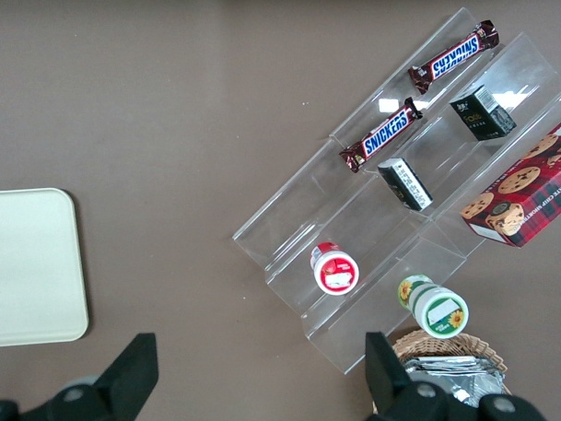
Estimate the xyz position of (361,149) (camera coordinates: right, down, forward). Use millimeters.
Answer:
(113, -85, 509)

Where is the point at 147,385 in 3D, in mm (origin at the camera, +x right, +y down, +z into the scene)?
(-48, 63, 133)

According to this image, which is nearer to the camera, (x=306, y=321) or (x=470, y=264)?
(x=306, y=321)

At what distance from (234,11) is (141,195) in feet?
1.05

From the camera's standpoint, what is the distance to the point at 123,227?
599 mm

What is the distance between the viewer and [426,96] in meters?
0.57

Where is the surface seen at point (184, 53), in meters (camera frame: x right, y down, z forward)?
(-0.148, -0.242, 0.568)

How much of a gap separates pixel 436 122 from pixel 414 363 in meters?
0.39

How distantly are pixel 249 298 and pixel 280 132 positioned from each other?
0.28 meters

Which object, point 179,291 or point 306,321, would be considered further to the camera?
point 179,291

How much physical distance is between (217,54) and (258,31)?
0.236ft

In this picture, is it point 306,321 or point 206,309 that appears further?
point 206,309

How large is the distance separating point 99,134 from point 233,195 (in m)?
0.23

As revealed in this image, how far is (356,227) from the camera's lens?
1.969ft

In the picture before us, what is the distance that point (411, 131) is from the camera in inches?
22.54

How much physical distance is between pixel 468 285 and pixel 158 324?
1.732 feet

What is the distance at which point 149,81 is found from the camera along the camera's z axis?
572 mm

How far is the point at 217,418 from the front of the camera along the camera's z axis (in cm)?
64.3

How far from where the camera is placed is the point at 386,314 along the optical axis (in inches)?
21.13

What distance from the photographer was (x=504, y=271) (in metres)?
0.61

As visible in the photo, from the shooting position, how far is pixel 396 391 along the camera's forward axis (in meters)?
0.10
